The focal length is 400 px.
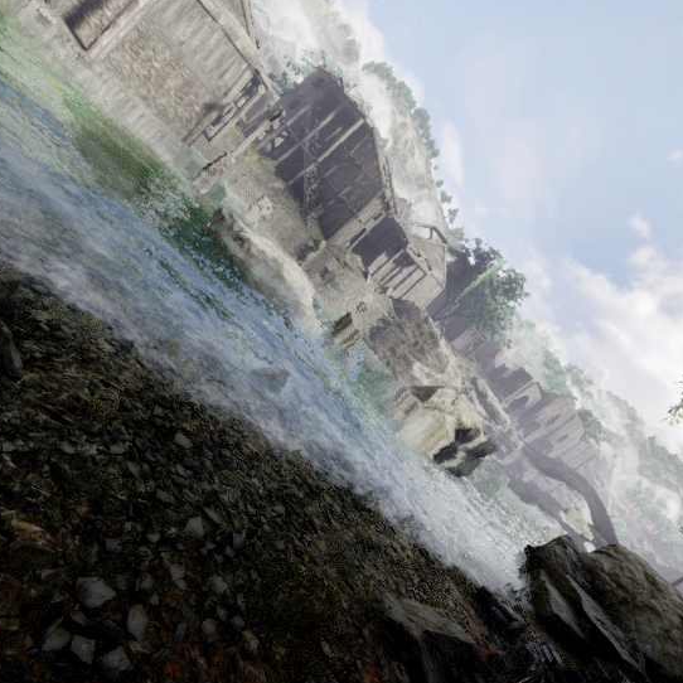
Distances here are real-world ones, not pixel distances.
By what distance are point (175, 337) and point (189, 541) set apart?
5.08 meters

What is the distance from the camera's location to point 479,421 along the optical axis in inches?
866

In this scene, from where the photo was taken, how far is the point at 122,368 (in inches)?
221

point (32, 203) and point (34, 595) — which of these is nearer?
point (34, 595)

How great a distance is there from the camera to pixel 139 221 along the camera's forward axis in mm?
12185

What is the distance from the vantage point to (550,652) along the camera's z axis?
20.9ft

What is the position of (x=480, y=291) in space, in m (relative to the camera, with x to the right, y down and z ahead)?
(17.60, -6.37, 50.43)

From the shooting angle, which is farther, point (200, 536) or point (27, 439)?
point (200, 536)

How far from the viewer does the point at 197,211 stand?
18.0 meters

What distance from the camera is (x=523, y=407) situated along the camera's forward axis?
6463 cm

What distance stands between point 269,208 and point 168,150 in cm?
866

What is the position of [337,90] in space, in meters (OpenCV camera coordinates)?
(-0.35, -21.31, 32.94)

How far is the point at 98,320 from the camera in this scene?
6.25 metres

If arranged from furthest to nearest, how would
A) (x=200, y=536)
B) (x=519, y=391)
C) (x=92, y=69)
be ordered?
(x=519, y=391)
(x=92, y=69)
(x=200, y=536)

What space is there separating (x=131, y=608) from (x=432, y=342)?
3788cm

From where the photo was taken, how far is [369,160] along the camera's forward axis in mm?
34124

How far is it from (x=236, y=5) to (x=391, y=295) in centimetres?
2821

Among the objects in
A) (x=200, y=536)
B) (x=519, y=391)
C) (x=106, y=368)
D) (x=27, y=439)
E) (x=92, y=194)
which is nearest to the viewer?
(x=27, y=439)

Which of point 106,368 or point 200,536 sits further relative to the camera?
point 106,368

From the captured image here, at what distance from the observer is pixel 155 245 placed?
38.7ft

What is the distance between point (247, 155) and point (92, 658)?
106 feet

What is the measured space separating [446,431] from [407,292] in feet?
82.0

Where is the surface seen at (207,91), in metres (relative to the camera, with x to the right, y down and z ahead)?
(-6.87, -12.87, 20.04)
